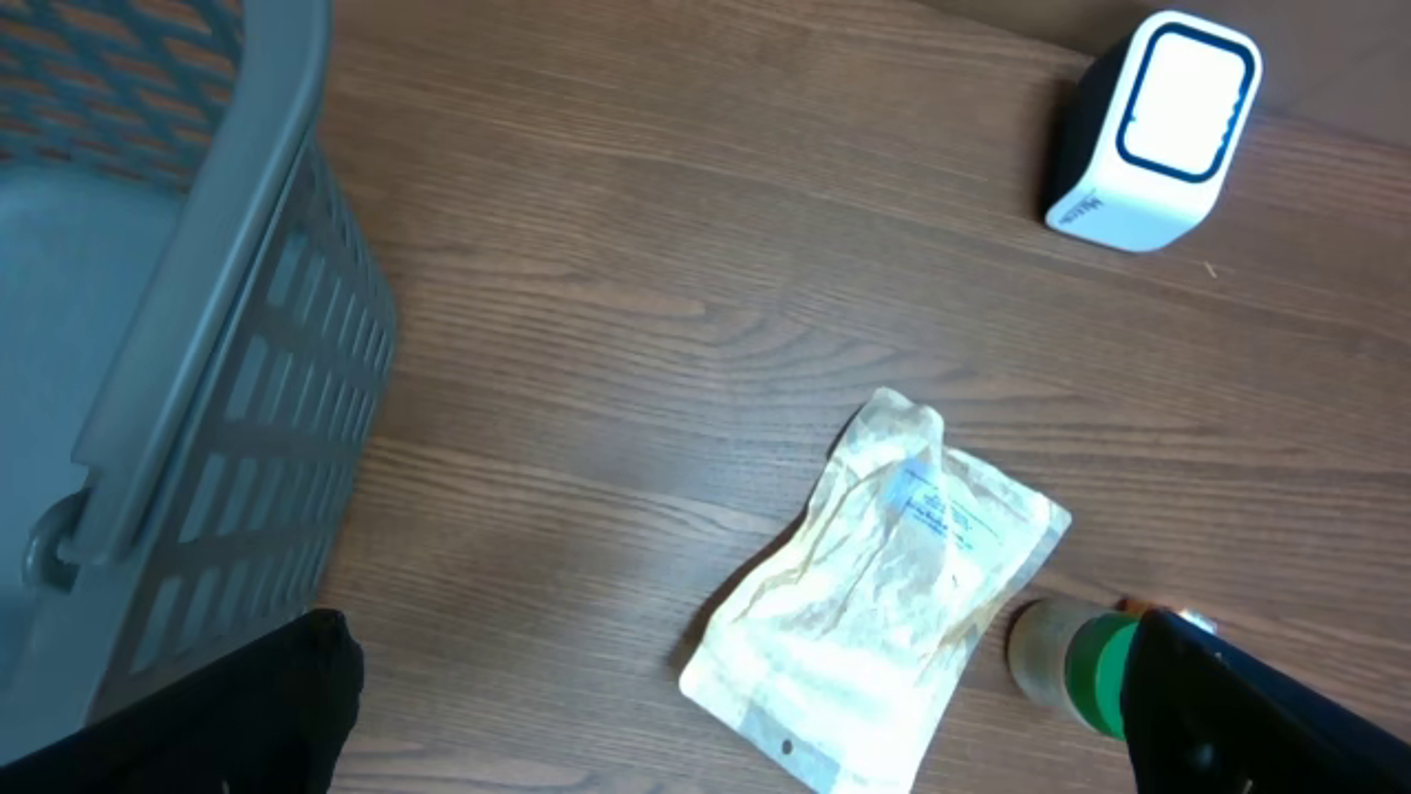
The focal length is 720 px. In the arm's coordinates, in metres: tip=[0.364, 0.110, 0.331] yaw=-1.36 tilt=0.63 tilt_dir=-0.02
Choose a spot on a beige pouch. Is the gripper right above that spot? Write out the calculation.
Beige pouch: pixel (885, 585)
Where the gripper would land: (611, 544)
Error right in the image: about 0.158 m
Error up in the image: about -0.022 m
Image right, in the arm's axes = (cos(yaw), sin(yaw)) = (cos(-1.36), sin(-1.36)) = (0.209, -0.978)
Image up, in the arm's axes = (-sin(yaw), cos(yaw)) = (0.978, 0.209)
Move = error right * image right + error up * image up = 0.158 * (0.209, -0.978) + (-0.022) * (0.978, 0.209) = (0.012, -0.159) m
Target = tip + move = (0.364, 0.110) + (0.012, -0.159) = (0.376, -0.049) m
Distance to move = sqrt(0.012^2 + (-0.159)^2) = 0.159 m
Lined up (within 0.02 m)? 0.159 >= 0.02, so no
